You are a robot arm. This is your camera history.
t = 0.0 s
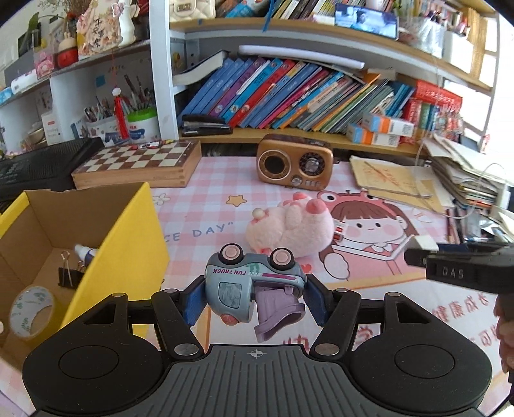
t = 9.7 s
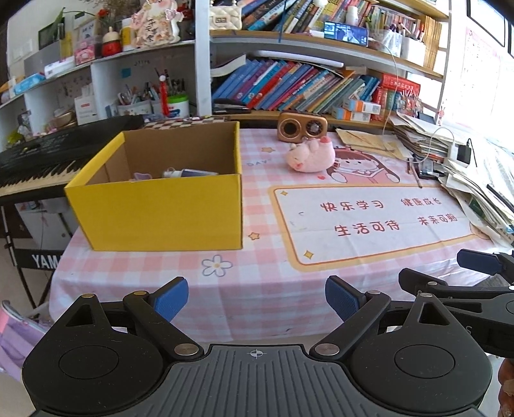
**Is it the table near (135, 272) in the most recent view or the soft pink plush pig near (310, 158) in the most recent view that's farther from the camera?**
the soft pink plush pig

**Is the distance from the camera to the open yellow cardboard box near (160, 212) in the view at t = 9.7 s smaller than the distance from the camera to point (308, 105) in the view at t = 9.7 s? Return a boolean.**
true

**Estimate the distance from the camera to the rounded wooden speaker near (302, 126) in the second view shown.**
61.9 centimetres

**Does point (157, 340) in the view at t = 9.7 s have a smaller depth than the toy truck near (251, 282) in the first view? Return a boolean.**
true

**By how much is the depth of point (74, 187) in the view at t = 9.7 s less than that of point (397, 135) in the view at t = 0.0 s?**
30.6 centimetres

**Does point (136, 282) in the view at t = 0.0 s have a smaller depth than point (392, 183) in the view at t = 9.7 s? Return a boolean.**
true

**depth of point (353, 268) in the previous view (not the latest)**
29.9 centimetres

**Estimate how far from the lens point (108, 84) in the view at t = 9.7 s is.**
69.7 centimetres

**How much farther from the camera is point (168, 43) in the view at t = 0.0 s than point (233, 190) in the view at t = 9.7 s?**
11.8 centimetres

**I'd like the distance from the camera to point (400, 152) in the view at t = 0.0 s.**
55.5 centimetres

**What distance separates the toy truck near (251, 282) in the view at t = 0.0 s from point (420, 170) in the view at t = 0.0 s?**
61.0 centimetres

